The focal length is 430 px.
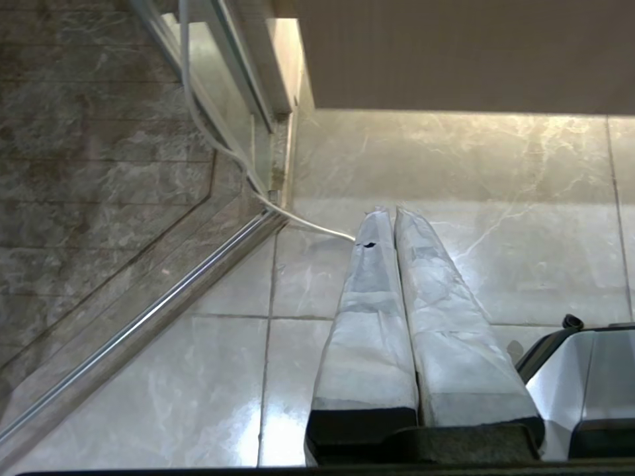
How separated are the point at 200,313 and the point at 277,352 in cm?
9.2

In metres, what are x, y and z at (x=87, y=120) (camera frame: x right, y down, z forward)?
(-0.267, -0.137, 0.528)

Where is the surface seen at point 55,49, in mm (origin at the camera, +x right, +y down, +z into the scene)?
(-320, -232, 560)

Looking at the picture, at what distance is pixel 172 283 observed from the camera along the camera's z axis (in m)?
0.454

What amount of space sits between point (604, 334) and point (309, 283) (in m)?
0.274

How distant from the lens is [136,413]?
1.440 feet

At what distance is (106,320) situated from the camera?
45.4 centimetres

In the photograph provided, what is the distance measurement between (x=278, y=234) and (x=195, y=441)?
0.221m

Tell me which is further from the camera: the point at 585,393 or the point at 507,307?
the point at 507,307

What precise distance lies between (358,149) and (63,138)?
1.116 feet

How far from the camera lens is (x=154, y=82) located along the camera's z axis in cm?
53.6

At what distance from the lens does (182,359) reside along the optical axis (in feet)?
1.473

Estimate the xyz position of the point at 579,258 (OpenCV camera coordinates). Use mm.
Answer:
(278, 22, 437)

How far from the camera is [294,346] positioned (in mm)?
442

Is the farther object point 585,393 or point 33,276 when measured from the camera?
point 33,276

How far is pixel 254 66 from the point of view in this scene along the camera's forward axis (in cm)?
39.4

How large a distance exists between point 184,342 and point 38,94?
0.352 meters

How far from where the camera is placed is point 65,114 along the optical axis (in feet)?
1.747

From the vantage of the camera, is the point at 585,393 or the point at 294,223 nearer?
the point at 585,393

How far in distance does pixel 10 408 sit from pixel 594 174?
661 millimetres

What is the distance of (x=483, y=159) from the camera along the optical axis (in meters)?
0.476
